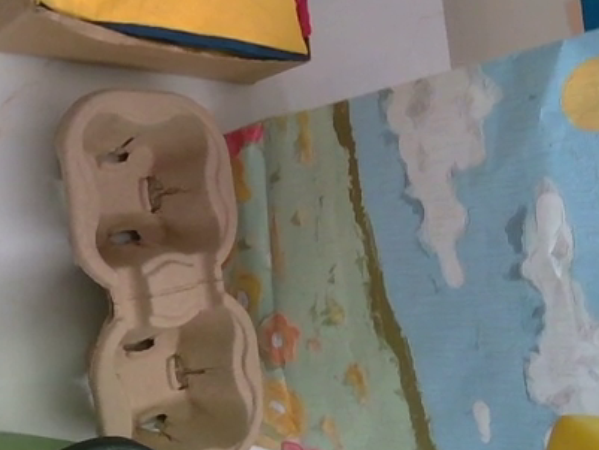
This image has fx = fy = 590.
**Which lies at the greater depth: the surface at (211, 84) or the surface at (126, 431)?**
the surface at (211, 84)

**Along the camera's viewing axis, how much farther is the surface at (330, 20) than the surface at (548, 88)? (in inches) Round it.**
11 inches

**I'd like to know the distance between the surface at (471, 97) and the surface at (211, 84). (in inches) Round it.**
8 inches

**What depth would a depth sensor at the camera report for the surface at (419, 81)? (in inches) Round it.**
11 inches

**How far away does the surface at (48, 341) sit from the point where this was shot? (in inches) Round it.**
12 inches

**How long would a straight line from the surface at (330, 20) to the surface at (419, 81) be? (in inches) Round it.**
11 inches

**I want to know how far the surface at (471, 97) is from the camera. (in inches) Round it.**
11 inches

